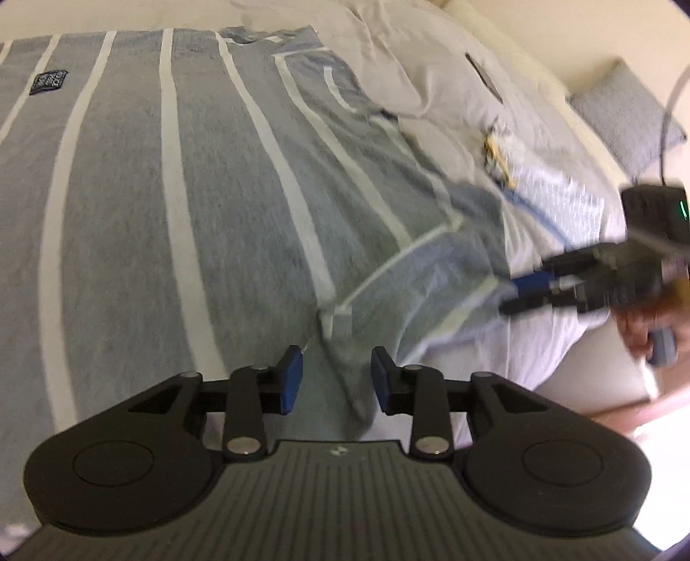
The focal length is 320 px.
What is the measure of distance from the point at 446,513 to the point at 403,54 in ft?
2.23

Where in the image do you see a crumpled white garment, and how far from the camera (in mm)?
(557, 194), 476 mm

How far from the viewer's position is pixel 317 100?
1.026ft

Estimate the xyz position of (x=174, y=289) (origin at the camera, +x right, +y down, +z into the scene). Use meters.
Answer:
(-0.082, 0.005, 0.142)

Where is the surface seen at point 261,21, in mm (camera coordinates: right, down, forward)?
(-136, -437, 398)

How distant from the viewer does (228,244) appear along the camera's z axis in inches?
6.63

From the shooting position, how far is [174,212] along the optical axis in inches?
6.37

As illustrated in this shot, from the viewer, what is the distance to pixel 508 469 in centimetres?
4.7

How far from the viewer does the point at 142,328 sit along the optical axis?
12.6 cm

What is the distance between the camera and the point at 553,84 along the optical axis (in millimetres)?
881

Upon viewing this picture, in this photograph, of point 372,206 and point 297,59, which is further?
point 297,59

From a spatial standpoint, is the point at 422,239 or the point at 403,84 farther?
the point at 403,84

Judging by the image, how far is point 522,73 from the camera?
91.4 centimetres

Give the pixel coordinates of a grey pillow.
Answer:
(625, 116)

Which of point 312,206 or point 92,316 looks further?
point 312,206

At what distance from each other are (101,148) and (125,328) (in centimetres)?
13.3

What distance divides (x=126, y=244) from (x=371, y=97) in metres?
0.39

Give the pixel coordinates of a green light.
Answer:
[683,210]

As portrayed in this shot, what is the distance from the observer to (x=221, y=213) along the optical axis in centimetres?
17.5

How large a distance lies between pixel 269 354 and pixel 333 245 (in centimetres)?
8.1
